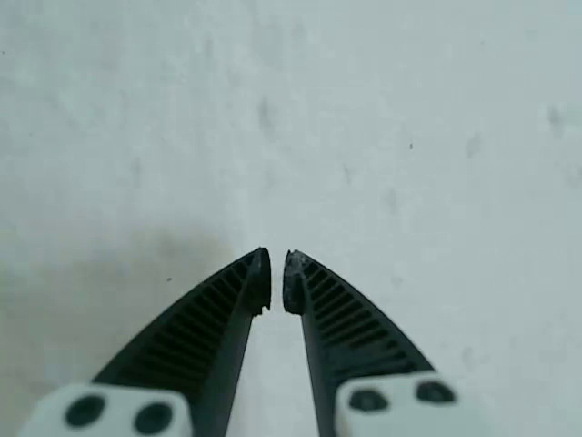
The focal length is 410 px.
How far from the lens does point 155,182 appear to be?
144mm

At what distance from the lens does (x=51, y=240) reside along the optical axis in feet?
0.430

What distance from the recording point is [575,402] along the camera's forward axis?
201 mm

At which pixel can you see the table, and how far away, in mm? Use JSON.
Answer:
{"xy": [409, 109], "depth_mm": 187}

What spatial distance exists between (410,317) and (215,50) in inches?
5.25

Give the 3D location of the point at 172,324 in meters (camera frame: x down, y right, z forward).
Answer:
(0.026, -0.026, 0.097)

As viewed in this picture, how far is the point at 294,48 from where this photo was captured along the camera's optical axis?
0.170 metres

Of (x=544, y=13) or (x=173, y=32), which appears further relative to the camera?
(x=544, y=13)

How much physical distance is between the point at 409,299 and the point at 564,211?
10.5cm

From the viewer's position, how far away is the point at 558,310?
0.204 meters

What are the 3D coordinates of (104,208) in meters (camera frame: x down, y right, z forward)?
(-0.001, -0.060, 0.138)

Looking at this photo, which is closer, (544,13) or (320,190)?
(320,190)

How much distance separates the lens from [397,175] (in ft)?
0.593

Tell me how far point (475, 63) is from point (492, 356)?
5.48 inches

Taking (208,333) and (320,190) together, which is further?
(320,190)

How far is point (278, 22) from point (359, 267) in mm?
105

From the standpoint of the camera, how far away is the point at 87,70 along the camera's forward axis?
5.55 inches

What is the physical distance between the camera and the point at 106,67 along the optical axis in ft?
0.470
